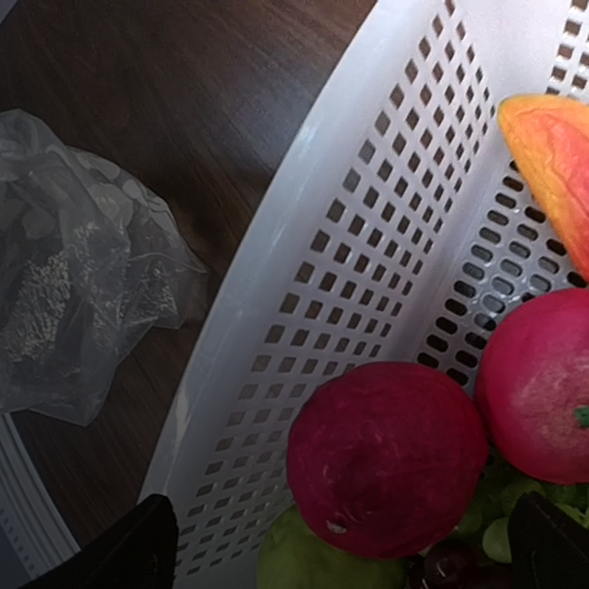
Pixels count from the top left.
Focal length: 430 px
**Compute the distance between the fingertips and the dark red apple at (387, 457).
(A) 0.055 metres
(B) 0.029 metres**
B

